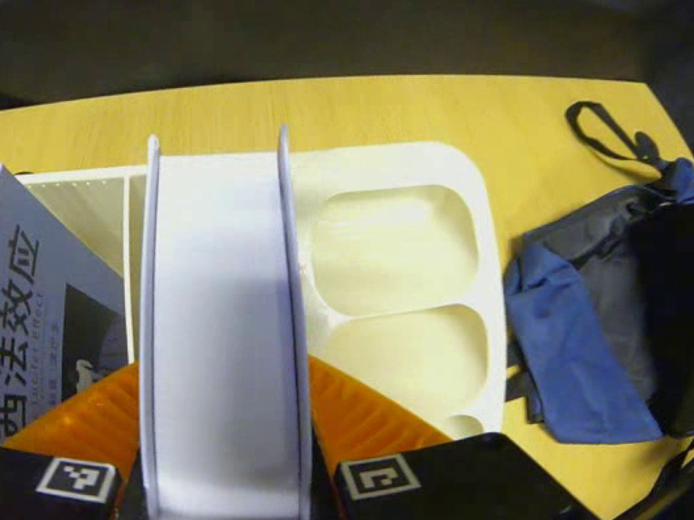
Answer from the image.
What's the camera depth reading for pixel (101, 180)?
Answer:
184 millimeters
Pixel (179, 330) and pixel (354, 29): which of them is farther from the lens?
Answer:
Pixel (354, 29)
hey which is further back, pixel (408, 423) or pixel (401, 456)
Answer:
Pixel (408, 423)
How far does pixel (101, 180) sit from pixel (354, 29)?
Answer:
355 millimeters
